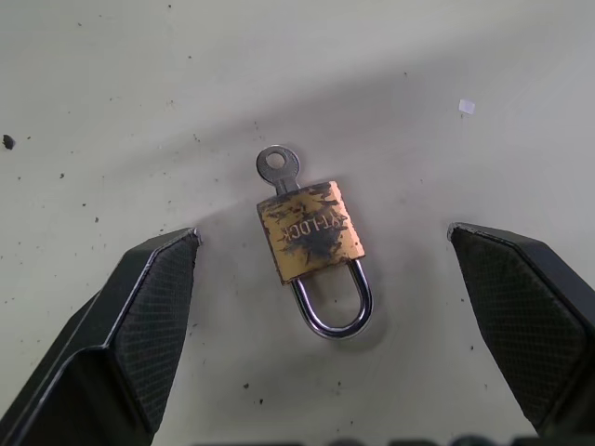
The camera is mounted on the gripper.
In this image, the depth of pixel <315, 185> is roughly 10.4 centimetres.
The 3D distance between the small silver key near <274, 167> and the brass padlock near <311, 233> comes to 2.5 centimetres.
Along the camera's viewing axis, the small silver key near <274, 167> is 11.1 centimetres out.
A straight line from pixel <165, 128> to pixel <243, 367> would be 7.6 centimetres long.
The estimated depth of the brass padlock near <311, 233> from the camera is 9.9 centimetres.
The range from the camera to pixel <243, 367> is 9.8 centimetres.
Along the camera's viewing axis, pixel <415, 251> is 10.5 centimetres out.
